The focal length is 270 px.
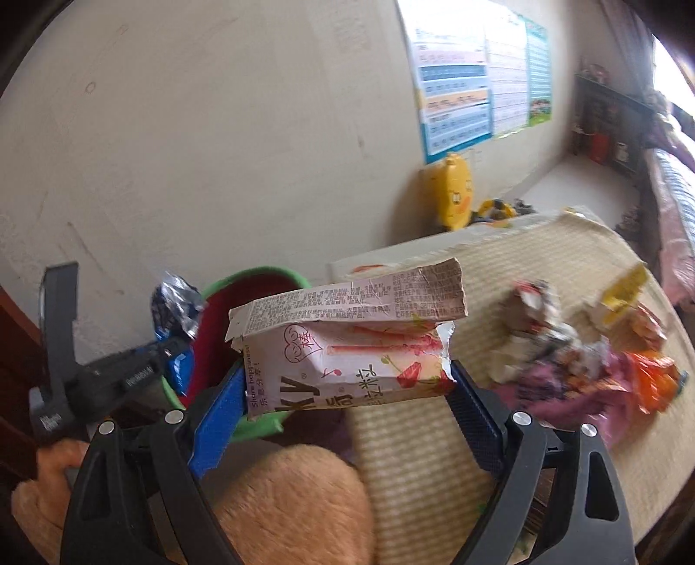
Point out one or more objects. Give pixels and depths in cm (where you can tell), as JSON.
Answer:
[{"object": "torn pink-and-white carton", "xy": [348, 348], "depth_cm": 9.6}, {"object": "yellow packet", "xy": [621, 296]}, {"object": "orange packet", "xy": [656, 383]}, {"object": "worktop", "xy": [543, 261], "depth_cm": 30.8}]

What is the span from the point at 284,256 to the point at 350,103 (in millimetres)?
369

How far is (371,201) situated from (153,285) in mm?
538

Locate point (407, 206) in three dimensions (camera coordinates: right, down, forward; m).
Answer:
(0.170, -0.246, 0.721)

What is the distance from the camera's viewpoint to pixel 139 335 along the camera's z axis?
459 millimetres

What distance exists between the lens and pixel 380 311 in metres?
0.100

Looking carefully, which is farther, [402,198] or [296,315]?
[402,198]

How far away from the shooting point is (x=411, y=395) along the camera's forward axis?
9.4cm

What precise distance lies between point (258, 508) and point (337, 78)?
64.8 centimetres

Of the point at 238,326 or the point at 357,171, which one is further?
the point at 357,171

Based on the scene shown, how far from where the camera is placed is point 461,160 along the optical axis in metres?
0.649

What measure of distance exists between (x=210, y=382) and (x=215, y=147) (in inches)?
15.87

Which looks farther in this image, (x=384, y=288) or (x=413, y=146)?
(x=413, y=146)

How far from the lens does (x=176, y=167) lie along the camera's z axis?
0.347 meters

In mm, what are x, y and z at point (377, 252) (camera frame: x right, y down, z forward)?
(44, -61, 393)

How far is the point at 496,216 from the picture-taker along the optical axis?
2.584ft

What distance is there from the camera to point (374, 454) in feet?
0.710

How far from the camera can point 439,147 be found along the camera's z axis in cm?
65.6
